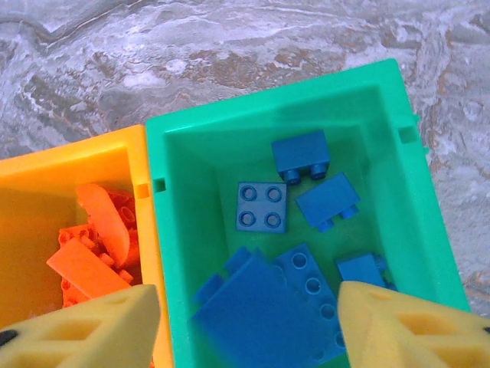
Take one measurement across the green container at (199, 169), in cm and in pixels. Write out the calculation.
Real span ~ 11.9 cm
Opposite edges: (163, 264), (436, 197)
Span in pixels = sqrt((436 - 163)**2 + (264 - 197)**2) = 281 px
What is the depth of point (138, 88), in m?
0.245
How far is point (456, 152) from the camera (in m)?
0.188
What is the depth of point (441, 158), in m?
0.189
